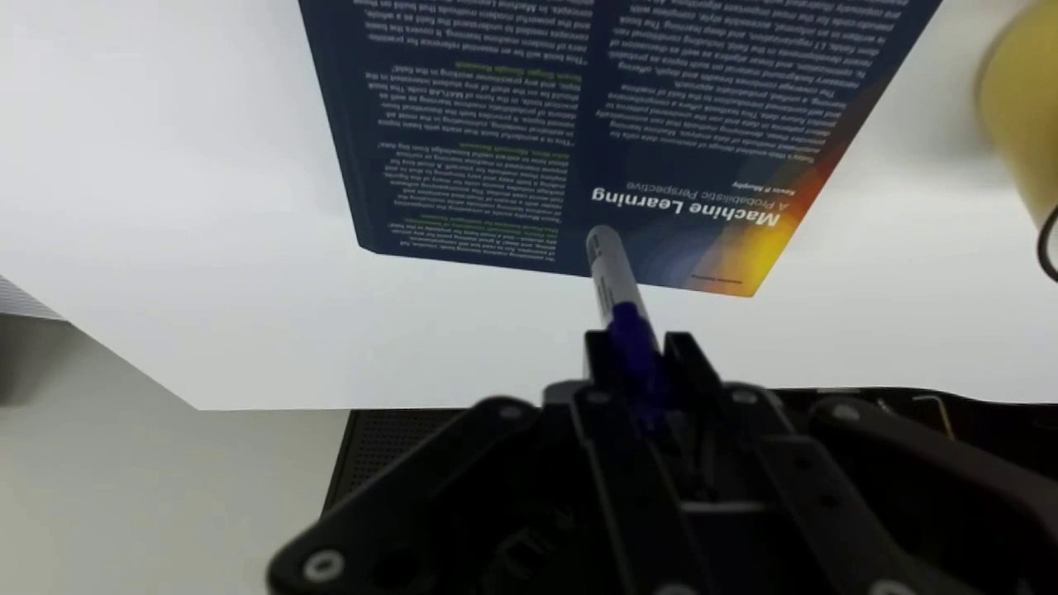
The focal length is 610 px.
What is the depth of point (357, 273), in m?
0.396
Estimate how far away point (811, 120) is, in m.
0.225
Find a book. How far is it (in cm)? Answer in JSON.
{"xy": [541, 118], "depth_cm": 23.7}
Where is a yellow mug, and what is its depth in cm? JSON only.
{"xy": [1019, 73], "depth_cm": 22.5}
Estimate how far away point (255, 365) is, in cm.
52.2
